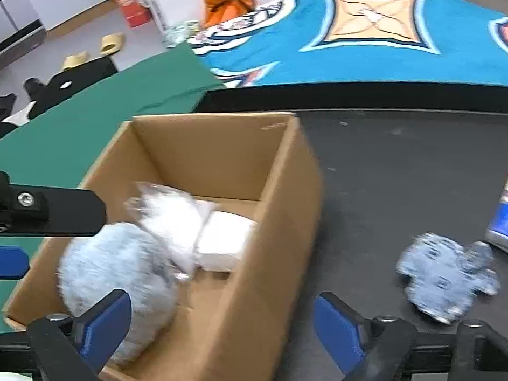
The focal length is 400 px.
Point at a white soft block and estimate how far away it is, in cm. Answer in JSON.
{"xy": [227, 239], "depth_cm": 30.3}
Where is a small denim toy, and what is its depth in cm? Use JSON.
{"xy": [447, 277], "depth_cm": 24.2}
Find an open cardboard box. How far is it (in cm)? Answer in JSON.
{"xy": [291, 191], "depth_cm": 25.7}
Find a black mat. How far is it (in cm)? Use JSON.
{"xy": [426, 147], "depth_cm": 34.0}
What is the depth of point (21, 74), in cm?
235.1
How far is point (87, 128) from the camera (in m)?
0.59
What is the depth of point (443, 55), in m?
0.42
